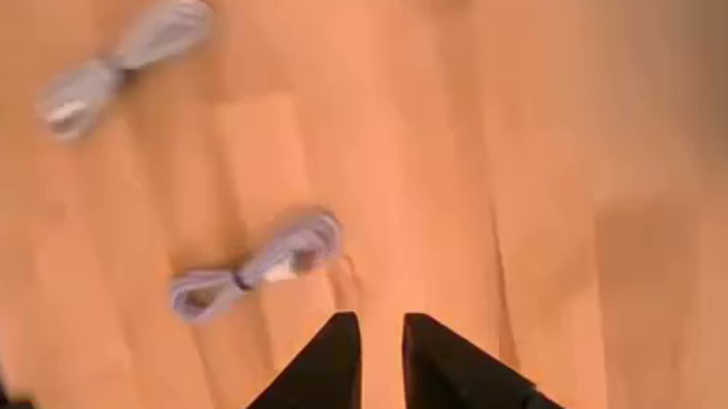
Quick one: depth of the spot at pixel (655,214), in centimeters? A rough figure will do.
31
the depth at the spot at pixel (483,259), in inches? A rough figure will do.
13
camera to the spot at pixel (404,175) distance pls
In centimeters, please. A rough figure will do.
32
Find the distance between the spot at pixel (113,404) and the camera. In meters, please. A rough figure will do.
0.39
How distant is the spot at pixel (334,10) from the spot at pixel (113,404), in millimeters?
289
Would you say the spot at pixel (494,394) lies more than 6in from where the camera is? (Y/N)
N.
